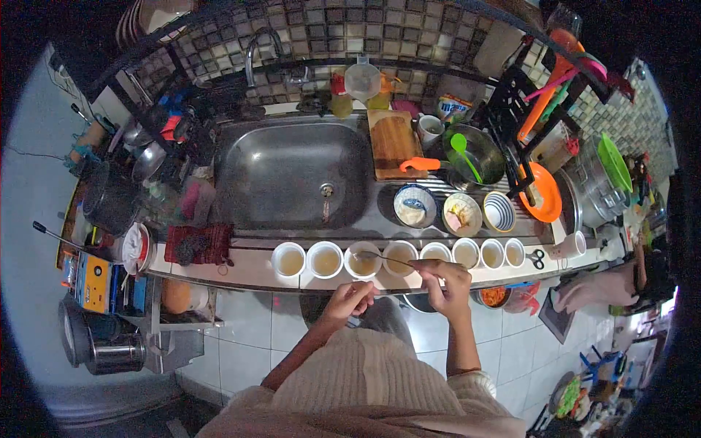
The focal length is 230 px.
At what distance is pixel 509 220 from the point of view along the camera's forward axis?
48.3cm

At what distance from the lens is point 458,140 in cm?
56.3

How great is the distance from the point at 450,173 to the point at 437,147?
0.084 metres

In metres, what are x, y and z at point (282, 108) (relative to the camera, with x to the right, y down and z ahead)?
(-0.199, -0.396, 0.666)

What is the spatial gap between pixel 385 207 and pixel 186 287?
1.128m

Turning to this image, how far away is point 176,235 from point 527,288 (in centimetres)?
185.2

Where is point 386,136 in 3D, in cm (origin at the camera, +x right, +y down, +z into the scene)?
(12.1, -23.9, 56.2)

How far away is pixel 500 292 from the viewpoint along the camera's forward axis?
1151mm

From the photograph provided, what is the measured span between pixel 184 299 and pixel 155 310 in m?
0.295

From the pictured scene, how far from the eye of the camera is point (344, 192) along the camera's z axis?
2.368 ft

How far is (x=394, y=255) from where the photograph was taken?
0.428m

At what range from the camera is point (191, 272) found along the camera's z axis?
53.6 centimetres

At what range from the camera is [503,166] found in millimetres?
523

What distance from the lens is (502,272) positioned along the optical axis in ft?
1.330

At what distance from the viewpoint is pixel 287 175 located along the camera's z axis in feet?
2.412

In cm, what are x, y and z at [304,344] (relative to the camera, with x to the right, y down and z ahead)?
(-6.5, 20.6, 34.7)
